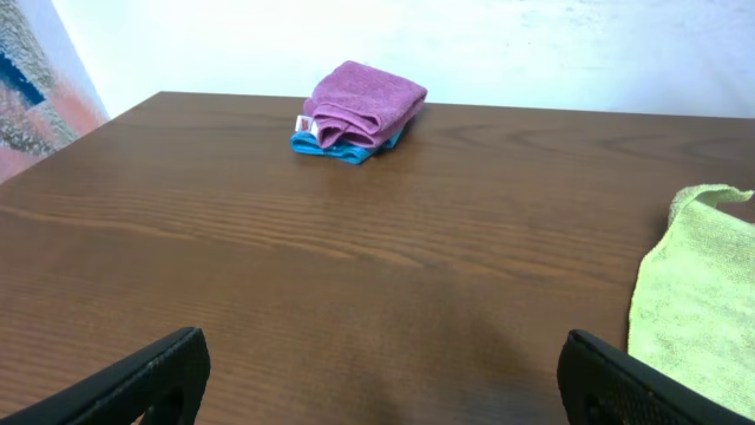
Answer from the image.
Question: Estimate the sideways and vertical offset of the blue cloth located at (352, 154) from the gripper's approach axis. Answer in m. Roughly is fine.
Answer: left 0.03 metres and down 0.07 metres

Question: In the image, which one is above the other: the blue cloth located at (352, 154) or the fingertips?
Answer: the blue cloth located at (352, 154)

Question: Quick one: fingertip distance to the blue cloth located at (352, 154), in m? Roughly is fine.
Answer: 0.38 metres

